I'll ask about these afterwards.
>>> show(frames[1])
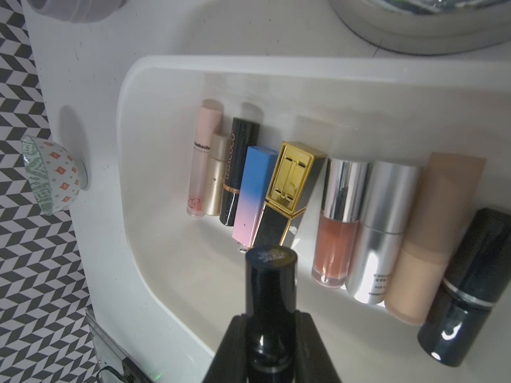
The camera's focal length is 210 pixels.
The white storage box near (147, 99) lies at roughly 6 inches from the camera.
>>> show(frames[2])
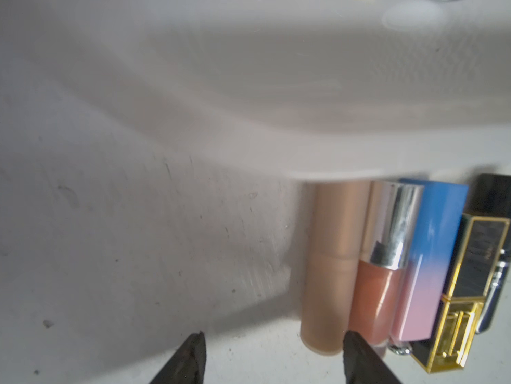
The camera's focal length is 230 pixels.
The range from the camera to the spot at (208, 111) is 4 inches.
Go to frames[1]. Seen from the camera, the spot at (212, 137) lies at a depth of 7 inches.
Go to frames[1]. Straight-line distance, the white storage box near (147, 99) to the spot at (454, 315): 9 inches.
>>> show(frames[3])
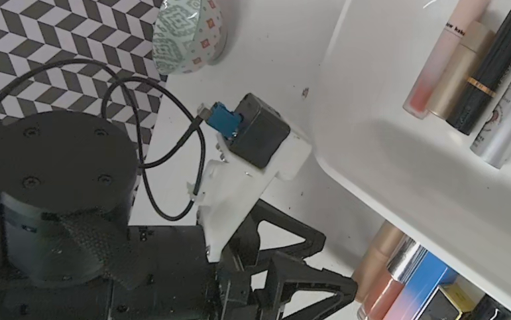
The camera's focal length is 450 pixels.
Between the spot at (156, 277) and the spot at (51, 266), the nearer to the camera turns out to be the spot at (51, 266).
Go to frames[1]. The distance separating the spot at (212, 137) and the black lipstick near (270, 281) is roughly 5 inches.
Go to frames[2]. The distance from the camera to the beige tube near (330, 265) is 4 inches.
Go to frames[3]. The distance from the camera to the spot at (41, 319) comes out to 10 inches.
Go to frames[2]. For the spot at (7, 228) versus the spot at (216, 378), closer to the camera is the spot at (7, 228).
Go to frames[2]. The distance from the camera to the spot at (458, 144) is 4 inches.
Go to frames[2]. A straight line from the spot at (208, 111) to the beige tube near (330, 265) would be 3 inches long.
